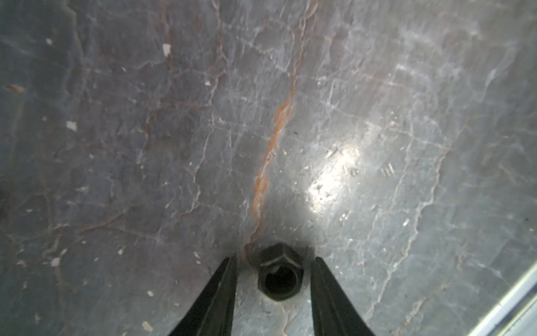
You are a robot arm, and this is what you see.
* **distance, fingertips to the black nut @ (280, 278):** 0.006 m
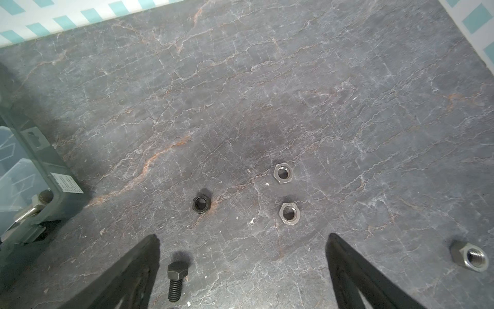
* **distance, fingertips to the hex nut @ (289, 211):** 0.139 m
